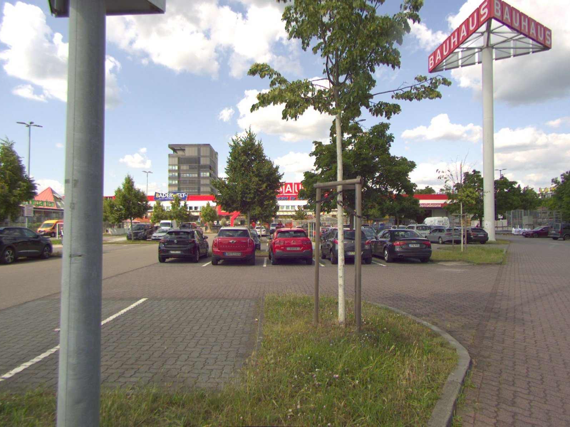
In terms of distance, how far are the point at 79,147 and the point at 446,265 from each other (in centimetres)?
1387

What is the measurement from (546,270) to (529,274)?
2299 millimetres

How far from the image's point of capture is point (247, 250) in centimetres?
1398

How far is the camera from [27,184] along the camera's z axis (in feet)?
60.5

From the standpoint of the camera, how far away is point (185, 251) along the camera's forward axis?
14699mm

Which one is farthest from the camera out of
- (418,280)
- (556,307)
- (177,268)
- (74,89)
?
(177,268)

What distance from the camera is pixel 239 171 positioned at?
18861 mm

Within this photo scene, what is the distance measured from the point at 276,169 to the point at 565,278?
13.2 metres

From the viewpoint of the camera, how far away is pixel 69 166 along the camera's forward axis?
6.37 ft

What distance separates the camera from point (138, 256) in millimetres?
17231

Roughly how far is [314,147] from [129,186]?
23415 millimetres

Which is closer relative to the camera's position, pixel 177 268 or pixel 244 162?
pixel 177 268

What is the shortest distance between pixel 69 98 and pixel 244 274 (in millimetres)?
9364

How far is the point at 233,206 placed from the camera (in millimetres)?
19809

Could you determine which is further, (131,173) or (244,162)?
(131,173)

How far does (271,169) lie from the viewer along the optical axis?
18.5 meters

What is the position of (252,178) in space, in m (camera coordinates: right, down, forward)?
(-1.73, -1.75, 18.22)

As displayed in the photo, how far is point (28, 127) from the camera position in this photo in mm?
36189

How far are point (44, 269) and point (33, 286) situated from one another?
3738 millimetres

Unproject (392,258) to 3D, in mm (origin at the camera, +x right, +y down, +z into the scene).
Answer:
(4874, 1974, 16360)

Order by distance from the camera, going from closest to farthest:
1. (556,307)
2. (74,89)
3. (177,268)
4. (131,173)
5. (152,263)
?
(74,89), (556,307), (177,268), (152,263), (131,173)

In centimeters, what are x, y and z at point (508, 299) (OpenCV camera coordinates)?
(448, 167, 730)
